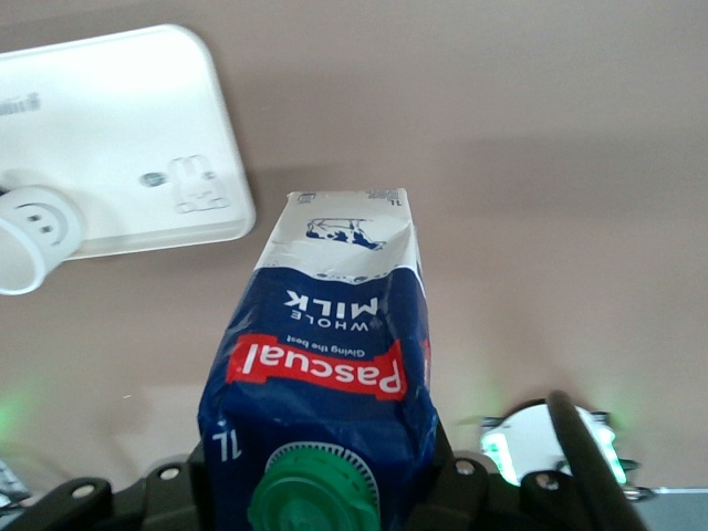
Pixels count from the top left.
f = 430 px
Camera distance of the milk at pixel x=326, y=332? Approx. 144 millimeters
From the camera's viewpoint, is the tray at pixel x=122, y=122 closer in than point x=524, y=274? Yes
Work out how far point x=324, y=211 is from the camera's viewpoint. Approx. 237 millimeters
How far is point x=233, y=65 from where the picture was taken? Approx. 409 millimeters
